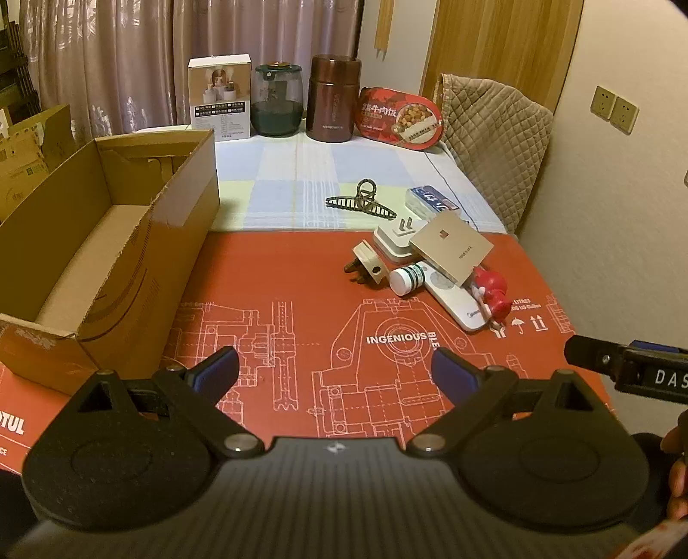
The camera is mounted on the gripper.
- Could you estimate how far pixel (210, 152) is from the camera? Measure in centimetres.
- ~38.2 centimetres
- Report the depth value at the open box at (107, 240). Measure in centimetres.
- ~38.8 centimetres
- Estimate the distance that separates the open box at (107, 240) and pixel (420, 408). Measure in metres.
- ~0.468 metres
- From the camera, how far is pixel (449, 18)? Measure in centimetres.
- ~58.3 centimetres
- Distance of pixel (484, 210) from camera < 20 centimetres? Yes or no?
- No
